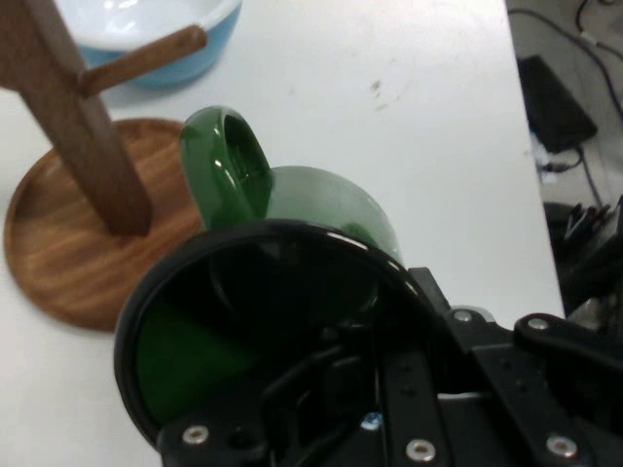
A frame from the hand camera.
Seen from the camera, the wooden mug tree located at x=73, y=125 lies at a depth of 0.256m.
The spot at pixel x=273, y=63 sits 0.436m from the camera.
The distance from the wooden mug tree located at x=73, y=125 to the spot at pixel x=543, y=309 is 0.281m.
